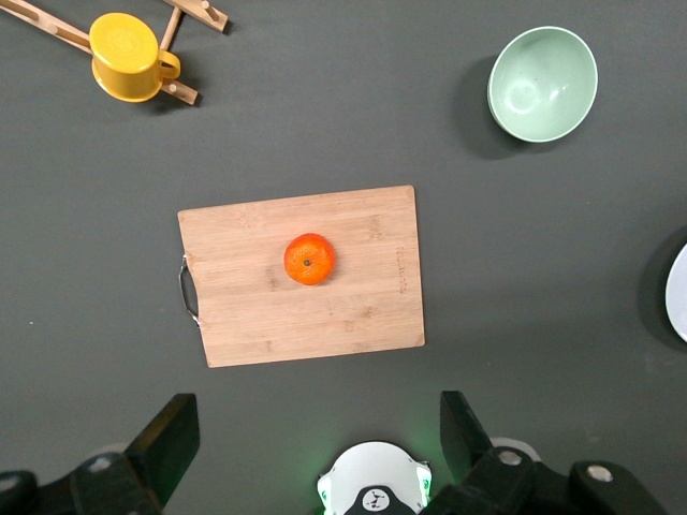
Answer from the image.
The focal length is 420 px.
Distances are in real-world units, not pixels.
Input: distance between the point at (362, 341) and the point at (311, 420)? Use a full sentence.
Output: The direct distance between the point at (362, 341) and the point at (311, 420) works out to 15.8 cm.
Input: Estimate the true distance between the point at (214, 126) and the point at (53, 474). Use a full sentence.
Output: A straight line from the point at (214, 126) to the point at (53, 474) would be 62.1 cm long.
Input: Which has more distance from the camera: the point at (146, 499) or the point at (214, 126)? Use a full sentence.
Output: From the camera's viewpoint, the farther of the point at (214, 126) and the point at (146, 499) is the point at (214, 126).
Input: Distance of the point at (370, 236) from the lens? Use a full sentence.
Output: In camera coordinates, the point at (370, 236) has a depth of 58.7 cm.
